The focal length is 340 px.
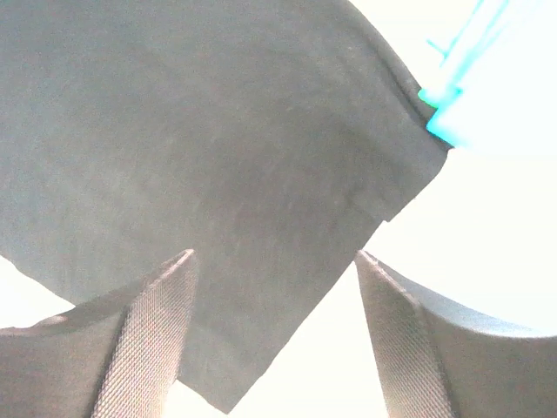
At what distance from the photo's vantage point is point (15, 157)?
311mm

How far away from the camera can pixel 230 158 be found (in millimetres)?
277

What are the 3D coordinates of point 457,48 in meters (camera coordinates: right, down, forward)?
(0.111, -0.102, 0.210)

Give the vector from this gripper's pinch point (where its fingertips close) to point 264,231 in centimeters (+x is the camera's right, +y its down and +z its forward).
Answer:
(-1.1, -0.4, 14.2)

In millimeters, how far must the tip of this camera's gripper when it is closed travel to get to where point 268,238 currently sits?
144

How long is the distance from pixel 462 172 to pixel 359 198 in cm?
7.7

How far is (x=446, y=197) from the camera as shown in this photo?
260 mm

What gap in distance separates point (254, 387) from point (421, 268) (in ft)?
0.66

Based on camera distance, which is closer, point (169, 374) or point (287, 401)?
point (169, 374)

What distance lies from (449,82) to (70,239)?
0.34m

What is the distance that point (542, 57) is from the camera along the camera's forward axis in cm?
19.1

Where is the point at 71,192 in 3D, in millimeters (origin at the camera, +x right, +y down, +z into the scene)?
(-191, -18, 312)

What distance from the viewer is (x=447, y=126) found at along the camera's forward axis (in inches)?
8.58

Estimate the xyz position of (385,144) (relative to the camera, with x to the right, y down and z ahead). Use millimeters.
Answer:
(78, -50, 252)

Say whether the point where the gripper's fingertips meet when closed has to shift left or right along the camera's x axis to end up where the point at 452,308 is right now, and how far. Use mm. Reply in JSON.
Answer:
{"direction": "right", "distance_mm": 45}

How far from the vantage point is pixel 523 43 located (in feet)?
0.62

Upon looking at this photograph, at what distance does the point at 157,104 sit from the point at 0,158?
170mm

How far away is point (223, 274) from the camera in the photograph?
1.017 ft

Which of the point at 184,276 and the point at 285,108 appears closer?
the point at 184,276

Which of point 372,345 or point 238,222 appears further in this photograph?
point 238,222

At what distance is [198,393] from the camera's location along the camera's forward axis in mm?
354

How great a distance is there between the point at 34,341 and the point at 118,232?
28.5 cm

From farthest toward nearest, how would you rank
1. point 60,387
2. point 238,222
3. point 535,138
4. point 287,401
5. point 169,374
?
point 287,401, point 238,222, point 535,138, point 169,374, point 60,387

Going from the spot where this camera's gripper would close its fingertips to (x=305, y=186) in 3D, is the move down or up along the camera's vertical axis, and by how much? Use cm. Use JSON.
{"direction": "up", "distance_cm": 4.0}

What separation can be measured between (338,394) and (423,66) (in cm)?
29.2

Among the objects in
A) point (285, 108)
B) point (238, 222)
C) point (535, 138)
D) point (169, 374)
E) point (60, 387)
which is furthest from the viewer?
point (238, 222)

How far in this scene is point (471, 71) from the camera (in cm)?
20.0
